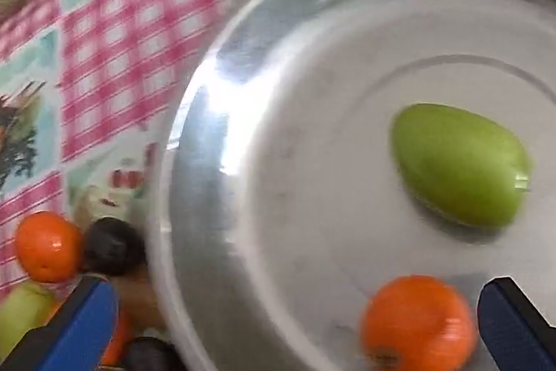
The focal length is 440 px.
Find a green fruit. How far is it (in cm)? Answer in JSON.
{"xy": [458, 160], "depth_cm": 13.7}
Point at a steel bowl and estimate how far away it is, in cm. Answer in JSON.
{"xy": [282, 206], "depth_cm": 18.5}
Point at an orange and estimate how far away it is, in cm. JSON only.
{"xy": [418, 329], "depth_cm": 12.1}
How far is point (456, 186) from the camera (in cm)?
13.9
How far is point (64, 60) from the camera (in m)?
0.268
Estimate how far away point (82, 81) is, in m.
0.255
